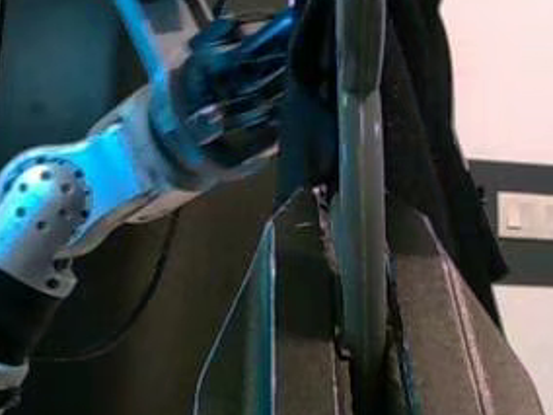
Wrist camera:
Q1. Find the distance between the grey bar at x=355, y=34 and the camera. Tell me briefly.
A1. From the lens, the grey bar at x=355, y=34 is about 7.4 centimeters away.

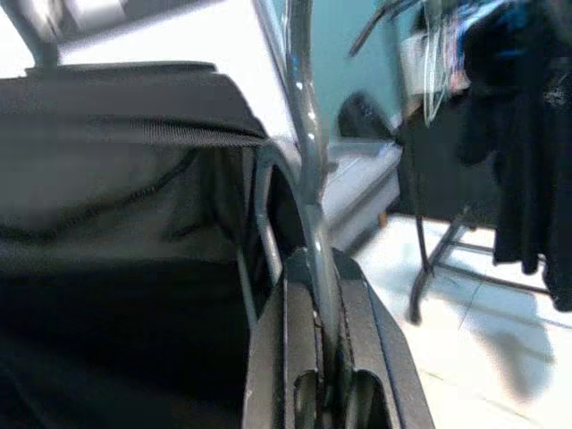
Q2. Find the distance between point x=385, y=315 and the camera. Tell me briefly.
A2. From the lens, point x=385, y=315 is about 7.5 centimeters away.

